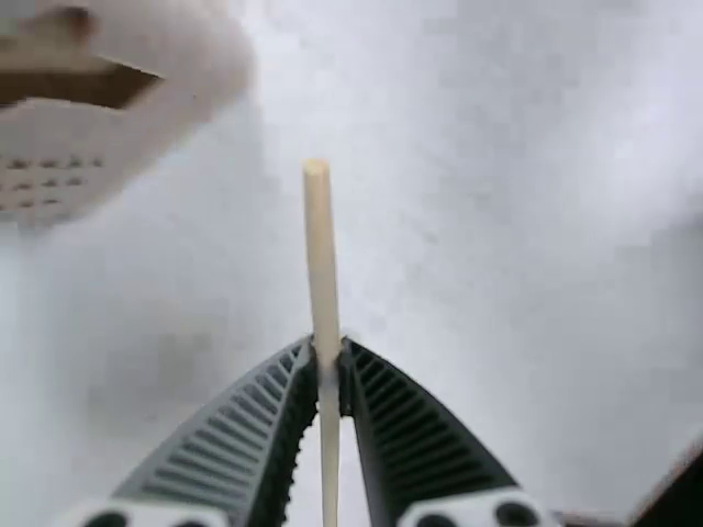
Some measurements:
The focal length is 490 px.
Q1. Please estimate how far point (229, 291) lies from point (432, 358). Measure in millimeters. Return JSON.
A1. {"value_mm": 114}

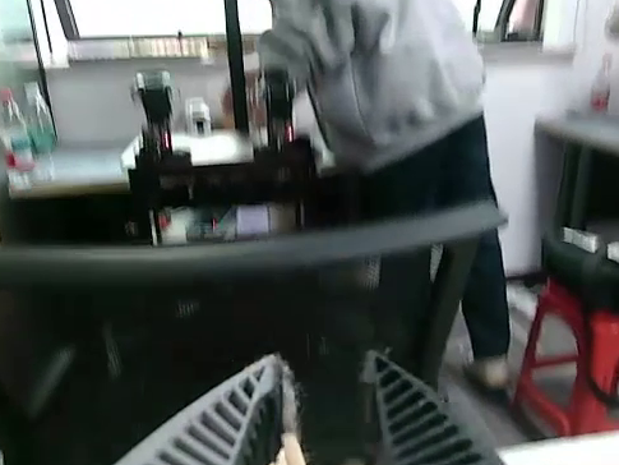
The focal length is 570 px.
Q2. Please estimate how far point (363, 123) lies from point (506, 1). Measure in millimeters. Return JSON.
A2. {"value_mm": 1425}

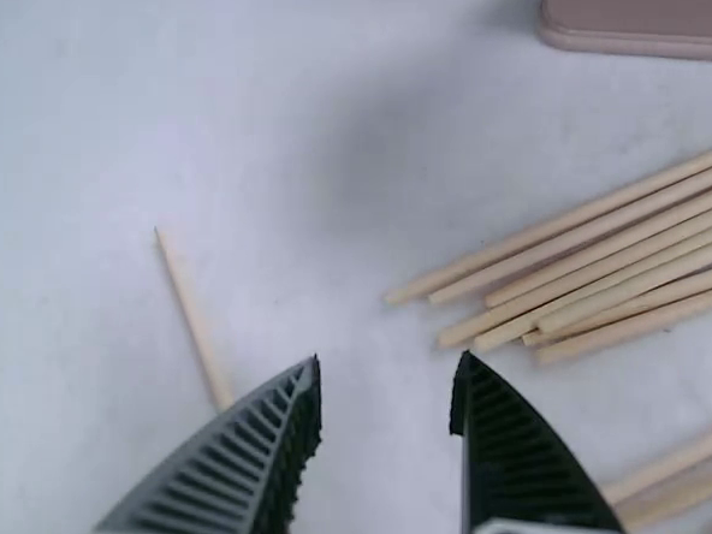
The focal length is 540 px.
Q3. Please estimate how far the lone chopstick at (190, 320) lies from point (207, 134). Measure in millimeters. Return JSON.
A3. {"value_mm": 92}

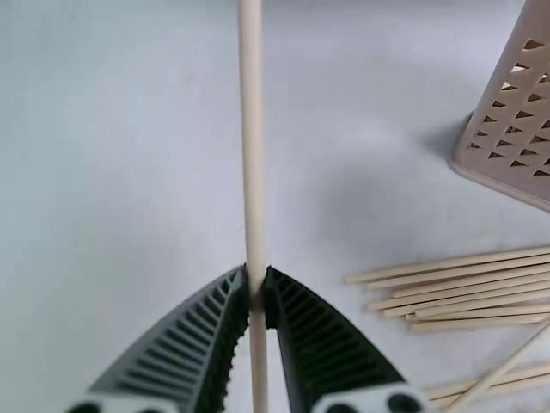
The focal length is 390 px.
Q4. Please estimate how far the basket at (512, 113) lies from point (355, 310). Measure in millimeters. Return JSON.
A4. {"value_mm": 161}

